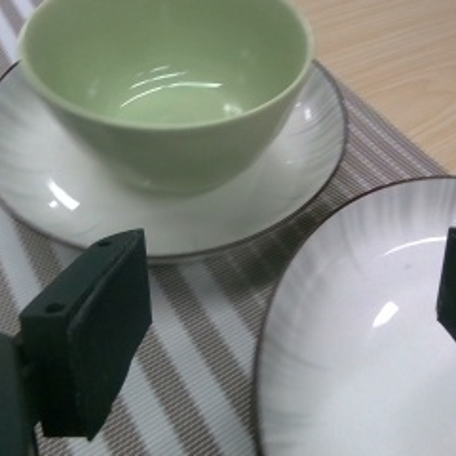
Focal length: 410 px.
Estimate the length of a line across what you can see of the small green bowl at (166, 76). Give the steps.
Real span ~ 9.4 cm
Edge pixels: (40, 95), (295, 95)
Apparent span = 295 - 40 = 255 px
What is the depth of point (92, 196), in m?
0.216
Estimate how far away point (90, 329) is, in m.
0.066
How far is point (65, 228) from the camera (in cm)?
19.3
